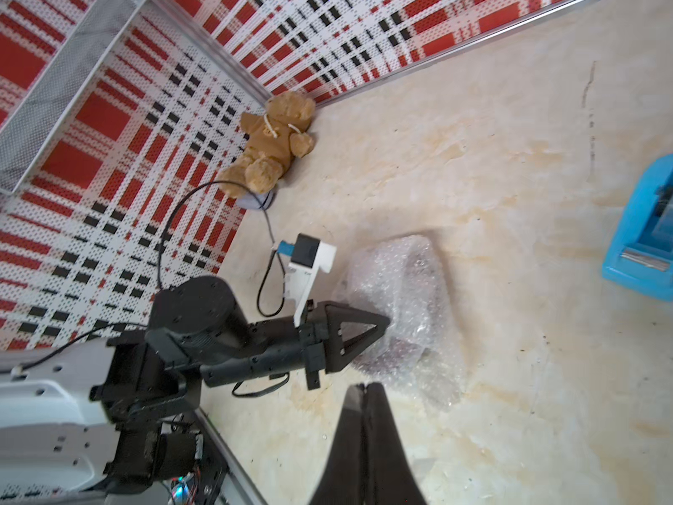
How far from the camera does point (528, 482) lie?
219mm

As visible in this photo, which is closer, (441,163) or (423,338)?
(423,338)

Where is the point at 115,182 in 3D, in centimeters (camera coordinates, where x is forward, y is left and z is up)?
(68.0, 49.2, 14.6)

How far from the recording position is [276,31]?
25.79 inches

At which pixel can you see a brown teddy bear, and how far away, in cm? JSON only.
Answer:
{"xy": [274, 139], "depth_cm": 70.6}

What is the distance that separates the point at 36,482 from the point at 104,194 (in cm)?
51.0

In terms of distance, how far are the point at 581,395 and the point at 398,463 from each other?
0.818ft

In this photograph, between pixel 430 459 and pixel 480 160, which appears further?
pixel 480 160

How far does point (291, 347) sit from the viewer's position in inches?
11.80

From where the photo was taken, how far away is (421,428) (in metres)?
0.291

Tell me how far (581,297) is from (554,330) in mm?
37

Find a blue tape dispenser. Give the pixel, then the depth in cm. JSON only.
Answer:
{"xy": [672, 228], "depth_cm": 18.7}

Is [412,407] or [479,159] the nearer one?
[412,407]

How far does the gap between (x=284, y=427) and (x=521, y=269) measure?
1.228ft

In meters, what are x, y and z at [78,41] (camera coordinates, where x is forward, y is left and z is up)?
(0.592, 0.498, 0.384)

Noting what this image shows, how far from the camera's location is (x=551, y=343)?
242 mm

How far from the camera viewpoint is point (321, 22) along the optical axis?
23.21 inches

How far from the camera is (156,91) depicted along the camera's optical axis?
714 mm

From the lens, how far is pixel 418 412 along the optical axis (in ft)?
0.981
